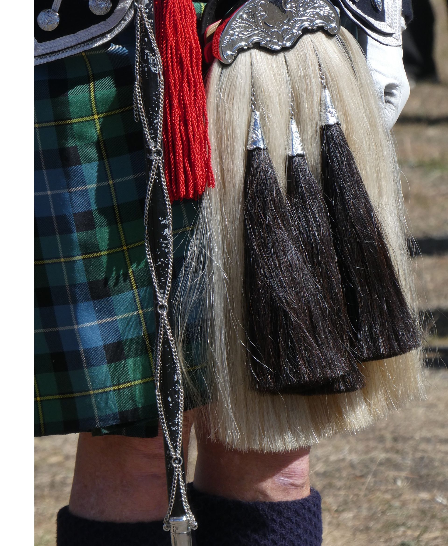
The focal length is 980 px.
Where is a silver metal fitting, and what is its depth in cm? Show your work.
Location: (255, 133)
Opposite edges: (254, 109), (257, 147)
Apparent size = sqrt((257 - 254)^2 + (147 - 109)^2) = 38 px
Physical size ≈ 4.0 cm
Distance = focal length * physical size / apparent size = 980 * 4.0 / 38 = 103.2 cm
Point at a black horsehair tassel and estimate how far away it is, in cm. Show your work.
Location: (281, 289)
Opposite edges: (252, 110), (298, 392)
Apparent size = sqrt((298 - 252)^2 + (392 - 110)^2) = 286 px
Physical size ≈ 29.8 cm
Distance = focal length * physical size / apparent size = 980 * 29.8 / 286 = 102.1 cm
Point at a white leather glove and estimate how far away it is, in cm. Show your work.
Location: (386, 75)
Opposite edges: (359, 28), (396, 120)
Apparent size = sqrt((396 - 359)^2 + (120 - 28)^2) = 99 px
Physical size ≈ 11.4 cm
Distance = focal length * physical size / apparent size = 980 * 11.4 / 99 = 112.8 cm
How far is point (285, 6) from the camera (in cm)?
103.1
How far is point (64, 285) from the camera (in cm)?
106.0
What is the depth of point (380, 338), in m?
1.044
